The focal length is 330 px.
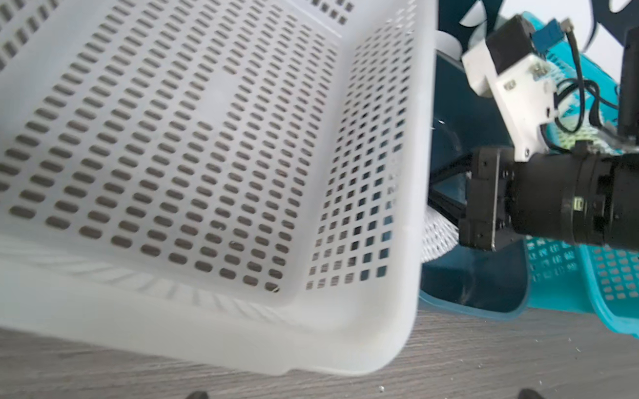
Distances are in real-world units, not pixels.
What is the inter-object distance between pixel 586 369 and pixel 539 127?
1.105ft

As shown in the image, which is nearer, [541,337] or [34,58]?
[34,58]

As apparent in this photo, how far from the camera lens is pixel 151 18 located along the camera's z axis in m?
0.28

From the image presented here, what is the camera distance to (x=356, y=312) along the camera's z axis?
0.555ft

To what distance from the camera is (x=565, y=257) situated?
0.885ft

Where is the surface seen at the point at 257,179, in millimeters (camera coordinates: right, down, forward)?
(-46, -14, 264)

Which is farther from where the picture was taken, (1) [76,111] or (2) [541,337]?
(2) [541,337]

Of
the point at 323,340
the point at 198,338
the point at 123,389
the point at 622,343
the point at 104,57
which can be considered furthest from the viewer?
the point at 622,343

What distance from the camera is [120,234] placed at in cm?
21.3

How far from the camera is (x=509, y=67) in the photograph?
0.21 metres

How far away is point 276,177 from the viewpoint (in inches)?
10.71

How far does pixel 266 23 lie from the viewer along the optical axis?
0.33 metres

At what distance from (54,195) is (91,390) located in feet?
0.34

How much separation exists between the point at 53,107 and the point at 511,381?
1.408 ft

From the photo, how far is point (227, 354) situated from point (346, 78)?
0.28 meters

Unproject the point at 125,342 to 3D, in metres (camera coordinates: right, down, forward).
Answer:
(-0.059, 0.042, 0.105)

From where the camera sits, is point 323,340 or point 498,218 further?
point 498,218

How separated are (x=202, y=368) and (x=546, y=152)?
25.5cm

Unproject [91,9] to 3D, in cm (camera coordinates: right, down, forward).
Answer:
(-15.5, -12.1, 25.5)

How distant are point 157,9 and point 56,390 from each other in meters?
0.25

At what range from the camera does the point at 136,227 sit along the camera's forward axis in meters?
0.22

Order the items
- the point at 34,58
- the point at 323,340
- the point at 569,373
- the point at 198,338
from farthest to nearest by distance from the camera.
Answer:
the point at 569,373 → the point at 34,58 → the point at 323,340 → the point at 198,338

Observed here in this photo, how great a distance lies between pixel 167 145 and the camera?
24.6 cm
